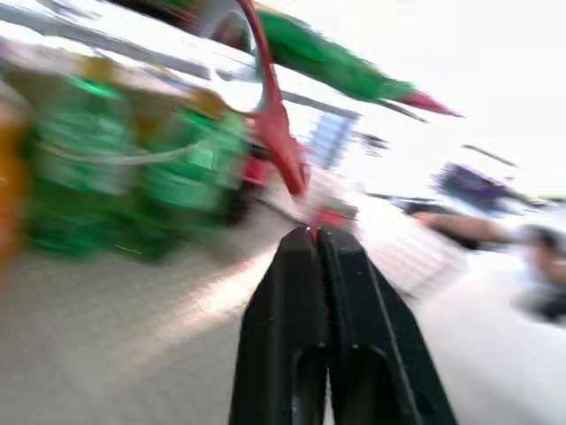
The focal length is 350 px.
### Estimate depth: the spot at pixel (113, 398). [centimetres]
around 19.4 cm

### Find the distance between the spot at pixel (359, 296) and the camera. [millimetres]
around 66 mm

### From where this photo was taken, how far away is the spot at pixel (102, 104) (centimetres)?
around 23.4 cm

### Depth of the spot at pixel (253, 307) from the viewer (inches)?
around 2.6 in

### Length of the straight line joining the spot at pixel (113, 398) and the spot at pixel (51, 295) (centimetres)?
around 9.0 cm

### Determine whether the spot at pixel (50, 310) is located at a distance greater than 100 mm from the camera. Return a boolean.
true

